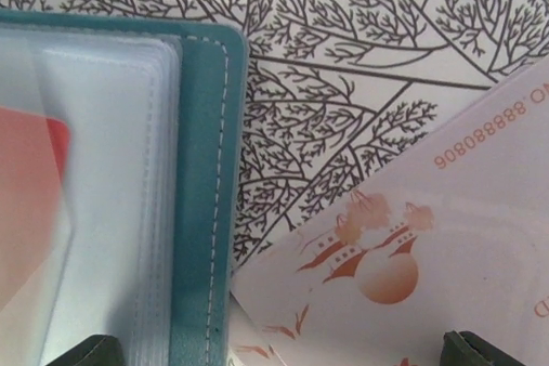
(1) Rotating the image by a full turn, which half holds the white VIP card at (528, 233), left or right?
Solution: right
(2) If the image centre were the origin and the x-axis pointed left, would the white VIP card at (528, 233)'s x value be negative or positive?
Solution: negative
